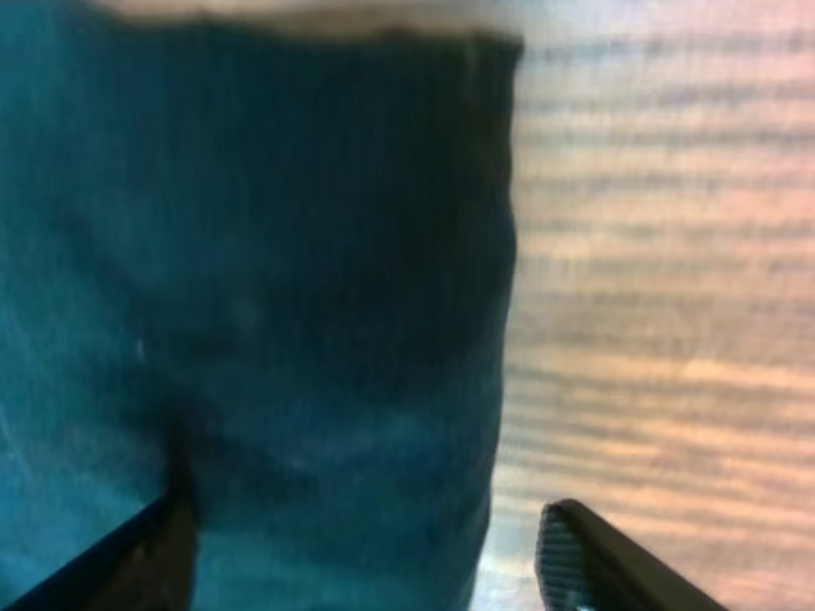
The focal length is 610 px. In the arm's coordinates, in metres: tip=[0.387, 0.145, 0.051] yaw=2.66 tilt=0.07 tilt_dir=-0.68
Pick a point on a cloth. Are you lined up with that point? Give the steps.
Cloth: pixel (139, 233)
Where the gripper would land: (381, 368)
Gap right in the picture ~ -0.055 m
Gap up in the picture ~ 0.030 m
Picture right, in the arm's axes = (cos(yaw), sin(yaw)) = (cos(2.66), sin(2.66)) = (-0.886, 0.463)
Picture up, in the arm's axes = (-sin(yaw), cos(yaw)) = (-0.463, -0.886)
Move = gap right * picture right + gap up * picture up = -0.055 * (-0.886, 0.463) + 0.030 * (-0.463, -0.886) = (0.035, -0.052) m
Target = tip + move = (0.387, 0.145) + (0.035, -0.052) = (0.422, 0.093) m
Length of the move = sqrt(0.035**2 + (-0.052)**2) = 0.063 m
Lined up (within 0.02 m)? 0.063 >= 0.02, so no
